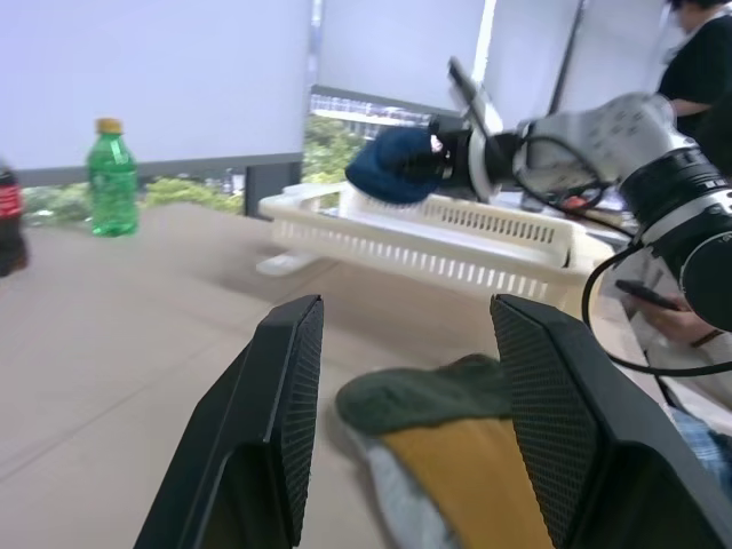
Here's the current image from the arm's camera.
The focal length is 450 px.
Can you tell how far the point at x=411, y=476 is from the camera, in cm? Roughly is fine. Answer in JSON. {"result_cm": 25}
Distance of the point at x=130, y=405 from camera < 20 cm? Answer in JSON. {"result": false}
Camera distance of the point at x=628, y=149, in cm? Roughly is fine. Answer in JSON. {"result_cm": 33}
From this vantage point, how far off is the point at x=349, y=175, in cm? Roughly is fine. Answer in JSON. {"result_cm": 48}
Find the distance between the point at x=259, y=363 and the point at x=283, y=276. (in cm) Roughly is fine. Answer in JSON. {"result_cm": 50}
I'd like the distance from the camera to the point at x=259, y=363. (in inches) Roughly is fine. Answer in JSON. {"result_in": 3}
